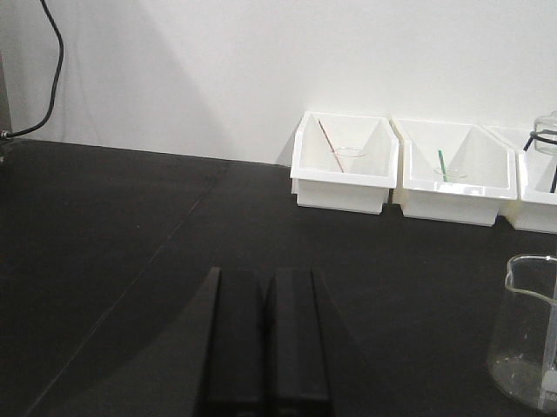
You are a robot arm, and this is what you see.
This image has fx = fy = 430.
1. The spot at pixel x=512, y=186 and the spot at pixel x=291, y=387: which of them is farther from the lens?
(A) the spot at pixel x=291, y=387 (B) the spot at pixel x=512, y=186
B
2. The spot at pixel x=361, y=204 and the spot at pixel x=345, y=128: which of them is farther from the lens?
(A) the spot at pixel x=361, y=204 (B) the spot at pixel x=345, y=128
B
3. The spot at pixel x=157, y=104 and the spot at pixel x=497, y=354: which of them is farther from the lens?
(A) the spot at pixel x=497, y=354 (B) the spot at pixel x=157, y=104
B
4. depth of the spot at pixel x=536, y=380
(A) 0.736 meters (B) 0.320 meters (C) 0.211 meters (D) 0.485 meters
B
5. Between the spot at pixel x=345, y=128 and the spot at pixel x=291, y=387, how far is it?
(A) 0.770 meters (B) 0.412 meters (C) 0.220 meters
A
